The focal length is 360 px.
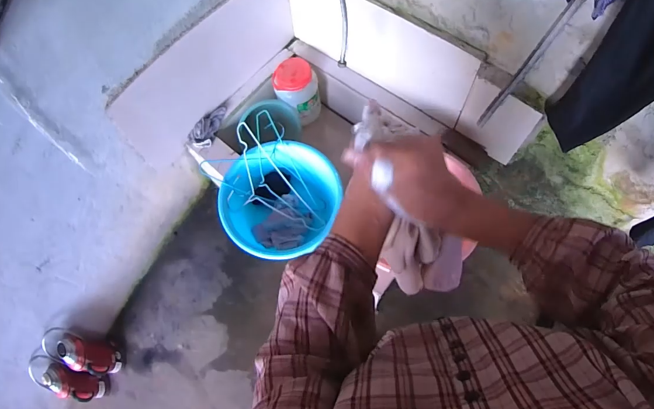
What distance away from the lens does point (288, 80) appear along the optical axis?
1.31 m

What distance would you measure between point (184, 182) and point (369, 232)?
1.21 m

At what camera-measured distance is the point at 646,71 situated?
49.5 cm

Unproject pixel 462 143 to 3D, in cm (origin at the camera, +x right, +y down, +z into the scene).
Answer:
(48.5, -21.4, 122.1)

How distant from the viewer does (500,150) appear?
113.3 centimetres

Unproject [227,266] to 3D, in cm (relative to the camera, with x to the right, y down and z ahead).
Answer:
(-42.5, 26.7, 146.5)

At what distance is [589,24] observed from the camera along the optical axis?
0.58 meters

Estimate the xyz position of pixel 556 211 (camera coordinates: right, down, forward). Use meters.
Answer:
(0.868, 0.059, 1.188)

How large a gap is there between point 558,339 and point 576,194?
1.04m

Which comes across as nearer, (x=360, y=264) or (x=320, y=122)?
(x=360, y=264)

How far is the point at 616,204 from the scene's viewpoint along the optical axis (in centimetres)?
92.5

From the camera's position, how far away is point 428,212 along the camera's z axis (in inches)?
13.52

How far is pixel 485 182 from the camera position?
139.9 cm

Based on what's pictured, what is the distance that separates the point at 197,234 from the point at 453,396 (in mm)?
1438

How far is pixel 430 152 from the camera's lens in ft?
1.09

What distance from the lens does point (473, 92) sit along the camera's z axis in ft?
3.26

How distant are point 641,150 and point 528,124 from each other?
364 mm

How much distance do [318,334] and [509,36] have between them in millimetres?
884

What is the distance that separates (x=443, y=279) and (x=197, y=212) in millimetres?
1175
